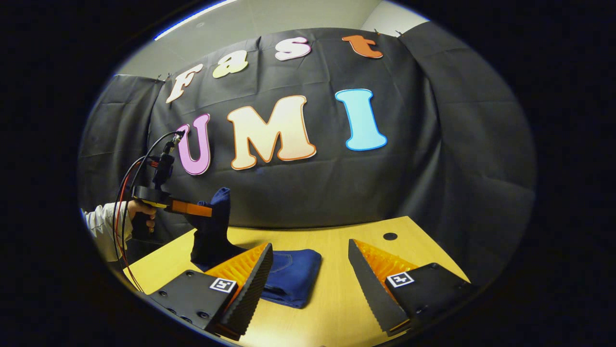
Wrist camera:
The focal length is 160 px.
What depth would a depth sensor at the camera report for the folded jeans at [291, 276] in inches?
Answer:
11.7
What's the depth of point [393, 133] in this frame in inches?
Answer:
20.8
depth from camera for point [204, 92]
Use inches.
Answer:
22.9
